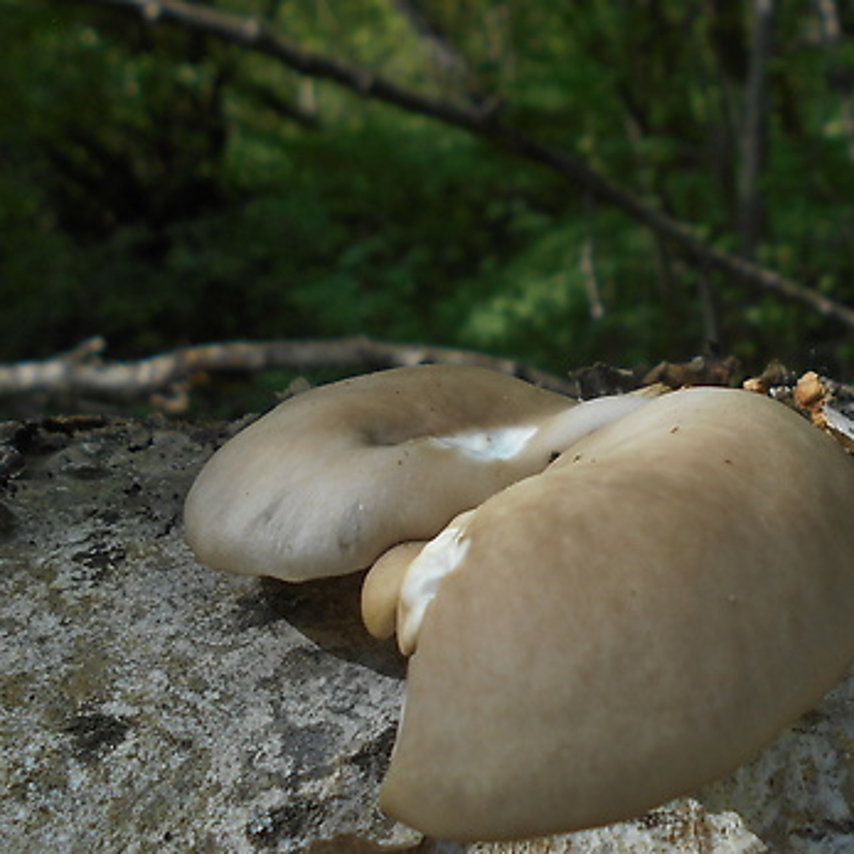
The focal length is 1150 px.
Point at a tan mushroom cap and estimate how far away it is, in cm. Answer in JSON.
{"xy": [638, 621], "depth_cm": 16.6}
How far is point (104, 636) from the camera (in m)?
0.225
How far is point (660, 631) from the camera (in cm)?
16.5
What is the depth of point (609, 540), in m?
0.171
